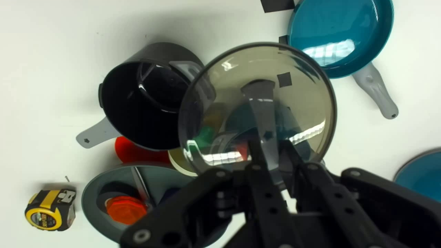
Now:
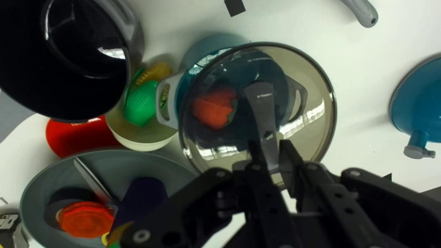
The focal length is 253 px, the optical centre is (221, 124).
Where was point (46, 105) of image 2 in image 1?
[132, 132]
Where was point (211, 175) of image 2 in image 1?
on the gripper
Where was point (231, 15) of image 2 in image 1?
[280, 87]
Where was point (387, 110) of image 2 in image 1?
[392, 180]
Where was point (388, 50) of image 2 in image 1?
[403, 136]
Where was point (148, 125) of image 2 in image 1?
hidden
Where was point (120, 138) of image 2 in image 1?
[175, 164]
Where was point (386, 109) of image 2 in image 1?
[391, 179]
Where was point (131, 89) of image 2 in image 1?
hidden
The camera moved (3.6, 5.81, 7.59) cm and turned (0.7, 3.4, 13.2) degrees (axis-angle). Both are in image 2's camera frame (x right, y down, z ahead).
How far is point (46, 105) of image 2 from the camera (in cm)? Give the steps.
In image 1: (132, 132)
Lens distortion: small
With the camera's turn undone = (132, 132) rotated by (-0.7, -3.4, -13.2) degrees = (119, 158)
Shift in x = 119 - 46 = 73 px
Pixels from centre = 119 - 221 = -102 px
Depth = (focal length × move right - pixels from centre × move ahead) / shift = (253 × 3.6 - (-102) × 7.59) / 73 = (910.8 - (-774.18)) / 73 = 1684.98 / 73 = 23.1 cm
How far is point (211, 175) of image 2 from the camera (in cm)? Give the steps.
In image 1: it moves with the camera, so can't triangulate
Estimated depth ≈ 11.8 cm
